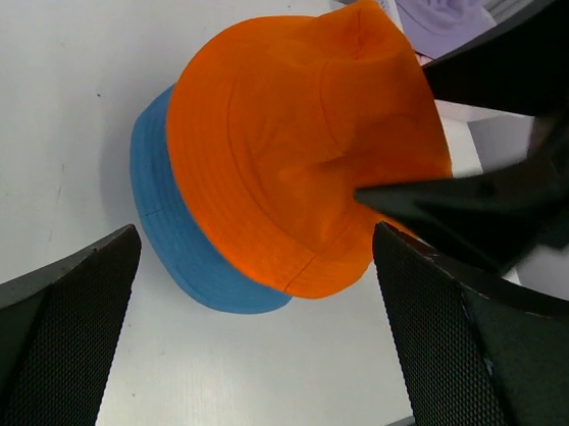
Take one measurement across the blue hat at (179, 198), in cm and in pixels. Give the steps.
Actual span ≈ 19.7 cm
Edges: (136, 120), (244, 313)
Span in the image = √((244 - 136)² + (313 - 120)²) = 221 px
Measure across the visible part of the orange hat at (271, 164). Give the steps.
Actual span ≈ 17.6 cm
Edges: (186, 203), (430, 93)
Span in the image = √((430 - 186)² + (203 - 93)²) = 268 px
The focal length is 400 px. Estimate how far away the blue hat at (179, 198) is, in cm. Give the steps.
Depth = focal length · actual span / span in the image = 400 · 19.7 / 221 = 35.7 cm
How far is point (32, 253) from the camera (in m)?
0.366
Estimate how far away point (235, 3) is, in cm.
62.0
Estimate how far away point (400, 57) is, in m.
0.207
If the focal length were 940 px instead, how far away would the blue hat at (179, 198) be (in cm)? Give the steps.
Depth = focal length · actual span / span in the image = 940 · 19.7 / 221 = 83.8 cm
